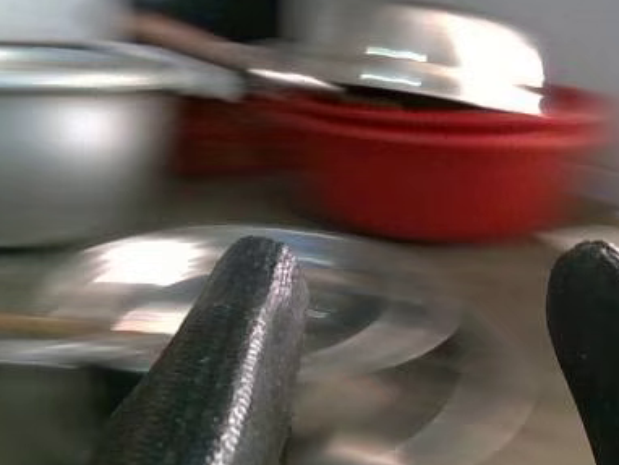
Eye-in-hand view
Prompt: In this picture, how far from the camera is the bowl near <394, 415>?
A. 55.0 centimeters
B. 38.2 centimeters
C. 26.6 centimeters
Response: C.

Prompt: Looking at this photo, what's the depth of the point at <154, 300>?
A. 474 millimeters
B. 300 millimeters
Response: B.

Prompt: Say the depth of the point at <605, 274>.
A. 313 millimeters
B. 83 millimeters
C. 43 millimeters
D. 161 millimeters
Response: B.

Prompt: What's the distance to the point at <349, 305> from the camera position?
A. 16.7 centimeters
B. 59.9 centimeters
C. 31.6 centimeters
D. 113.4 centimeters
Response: C.

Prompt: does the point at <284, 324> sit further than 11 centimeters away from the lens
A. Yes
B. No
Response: B.

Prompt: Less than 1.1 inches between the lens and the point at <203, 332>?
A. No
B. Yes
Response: A.

